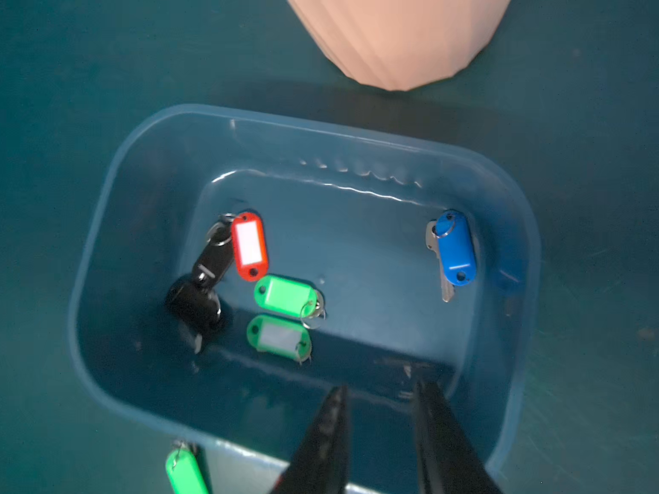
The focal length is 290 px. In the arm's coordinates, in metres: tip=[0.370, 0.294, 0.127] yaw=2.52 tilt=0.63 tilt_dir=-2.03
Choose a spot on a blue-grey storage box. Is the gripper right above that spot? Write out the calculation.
Blue-grey storage box: pixel (302, 126)
Where the gripper would land: (399, 352)
Error right in the picture ~ -0.053 m
Error up in the picture ~ 0.126 m
Picture right, in the arm's axes = (cos(yaw), sin(yaw)) = (cos(2.52), sin(2.52)) = (-0.813, 0.582)
Picture up, in the arm's axes = (-sin(yaw), cos(yaw)) = (-0.582, -0.813)
Move = error right * picture right + error up * picture up = -0.053 * (-0.813, 0.582) + 0.126 * (-0.582, -0.813) = (-0.030, -0.133) m
Goal = tip + move = (0.370, 0.294) + (-0.030, -0.133) = (0.340, 0.161) m
Length of the move = sqrt((-0.030)**2 + (-0.133)**2) = 0.136 m
Lined up (within 0.02 m)? 0.136 >= 0.02, so no
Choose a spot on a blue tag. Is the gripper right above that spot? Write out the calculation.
Blue tag: pixel (455, 248)
Where the gripper would land: (399, 352)
Error right in the picture ~ 0.039 m
Error up in the picture ~ 0.067 m
Picture right, in the arm's axes = (cos(yaw), sin(yaw)) = (cos(2.52), sin(2.52)) = (-0.813, 0.582)
Picture up, in the arm's axes = (-sin(yaw), cos(yaw)) = (-0.582, -0.813)
Move = error right * picture right + error up * picture up = 0.039 * (-0.813, 0.582) + 0.067 * (-0.582, -0.813) = (-0.071, -0.032) m
Goal = tip + move = (0.370, 0.294) + (-0.071, -0.032) = (0.299, 0.262) m
Length of the move = sqrt((-0.071)**2 + (-0.032)**2) = 0.078 m
Lined up (within 0.02 m)? 0.078 >= 0.02, so no
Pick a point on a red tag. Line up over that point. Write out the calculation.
Red tag: pixel (249, 246)
Where the gripper would land: (399, 352)
Error right in the picture ~ -0.110 m
Error up in the picture ~ 0.069 m
Picture right, in the arm's axes = (cos(yaw), sin(yaw)) = (cos(2.52), sin(2.52)) = (-0.813, 0.582)
Picture up, in the arm's axes = (-sin(yaw), cos(yaw)) = (-0.582, -0.813)
Move = error right * picture right + error up * picture up = -0.110 * (-0.813, 0.582) + 0.069 * (-0.582, -0.813) = (0.049, -0.120) m
Goal = tip + move = (0.370, 0.294) + (0.049, -0.120) = (0.419, 0.174) m
Length of the move = sqrt(0.049**2 + (-0.120)**2) = 0.130 m
Already lined up (within 0.02 m)? 0.130 >= 0.02, so no
